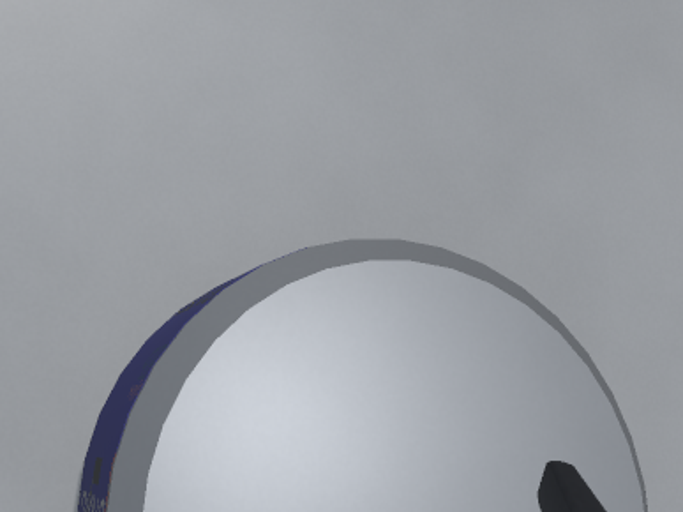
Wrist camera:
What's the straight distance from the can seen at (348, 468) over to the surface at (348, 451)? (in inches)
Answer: 0.1 inches
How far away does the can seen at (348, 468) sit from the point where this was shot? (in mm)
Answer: 134 millimeters
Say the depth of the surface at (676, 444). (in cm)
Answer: 20.0 centimeters
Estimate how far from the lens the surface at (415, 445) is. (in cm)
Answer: 13.8 centimeters
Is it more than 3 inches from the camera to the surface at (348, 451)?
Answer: yes
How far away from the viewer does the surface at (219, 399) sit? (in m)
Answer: 0.128 meters
